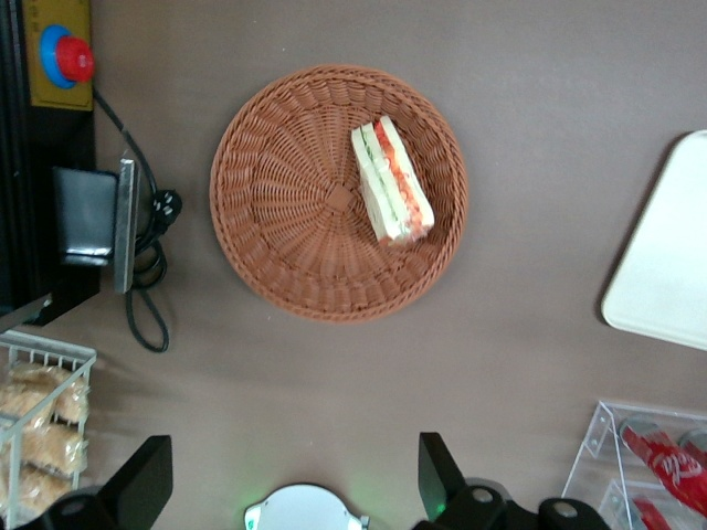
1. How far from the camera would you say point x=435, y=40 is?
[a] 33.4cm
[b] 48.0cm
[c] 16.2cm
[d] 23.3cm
[b]
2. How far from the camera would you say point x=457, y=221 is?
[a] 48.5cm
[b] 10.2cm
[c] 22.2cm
[a]
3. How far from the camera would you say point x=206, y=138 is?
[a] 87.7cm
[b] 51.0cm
[b]
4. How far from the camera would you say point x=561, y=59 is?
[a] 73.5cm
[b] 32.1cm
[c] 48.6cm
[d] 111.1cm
[c]
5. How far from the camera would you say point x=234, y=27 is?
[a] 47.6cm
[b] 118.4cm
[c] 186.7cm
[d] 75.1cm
[a]
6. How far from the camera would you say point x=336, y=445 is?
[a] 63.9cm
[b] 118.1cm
[a]
